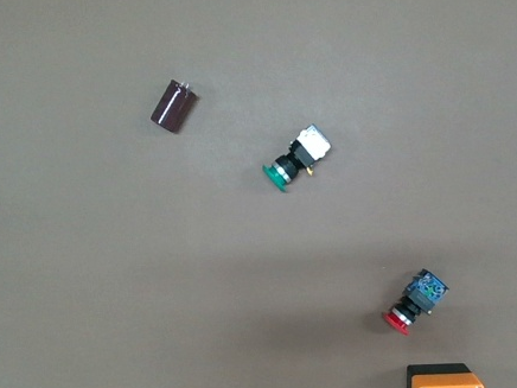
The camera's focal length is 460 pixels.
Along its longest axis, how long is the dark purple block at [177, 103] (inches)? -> Measured along its longest side, the dark purple block at [177, 103] is about 2.2 in.
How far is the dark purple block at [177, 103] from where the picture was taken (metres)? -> The dark purple block at [177, 103] is at a depth of 0.510 m.
